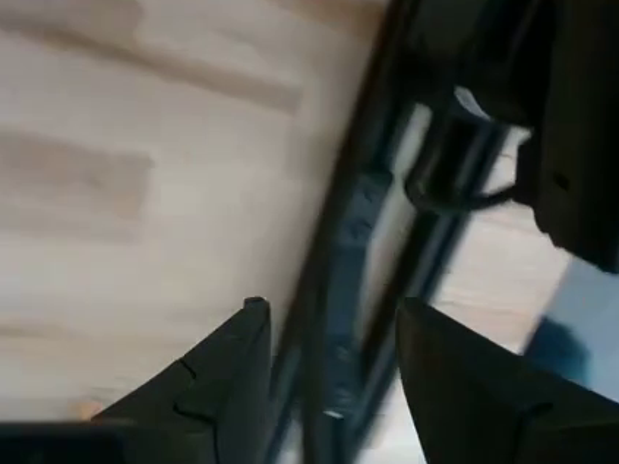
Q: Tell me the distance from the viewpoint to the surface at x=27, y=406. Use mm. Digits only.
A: 238
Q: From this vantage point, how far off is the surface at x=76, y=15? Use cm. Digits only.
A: 17.2
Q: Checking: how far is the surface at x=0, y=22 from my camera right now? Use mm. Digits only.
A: 166
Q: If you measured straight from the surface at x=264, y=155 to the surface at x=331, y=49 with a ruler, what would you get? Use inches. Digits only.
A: 2.1
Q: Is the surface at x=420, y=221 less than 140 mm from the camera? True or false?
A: false
